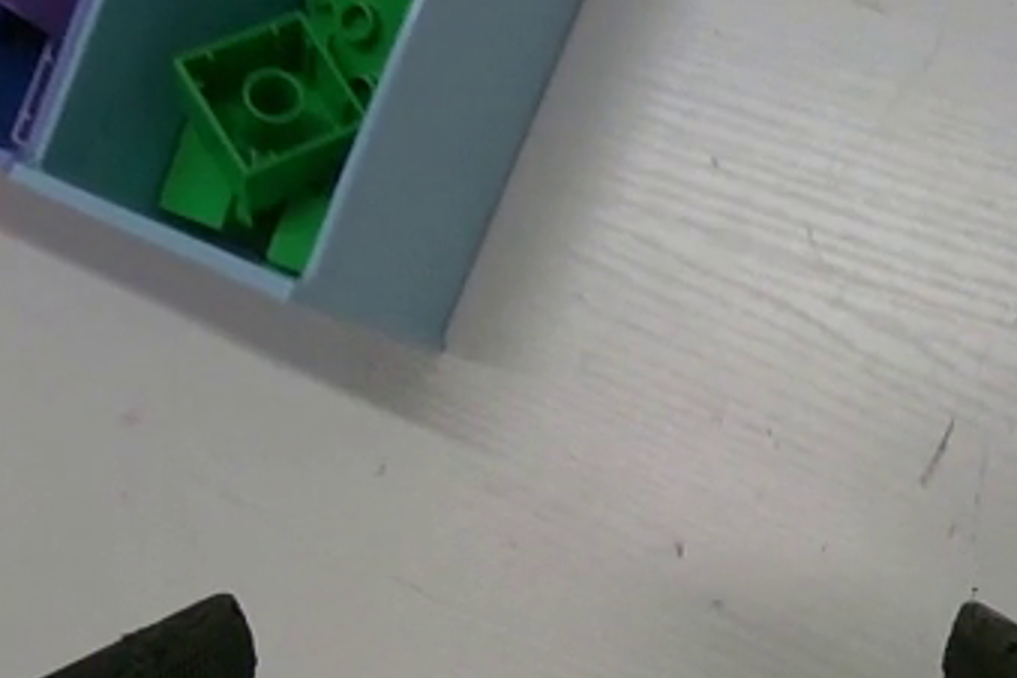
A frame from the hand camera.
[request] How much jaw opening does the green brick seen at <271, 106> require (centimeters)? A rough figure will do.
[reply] 4 cm
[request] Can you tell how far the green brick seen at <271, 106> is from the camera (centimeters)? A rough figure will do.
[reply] 27 cm
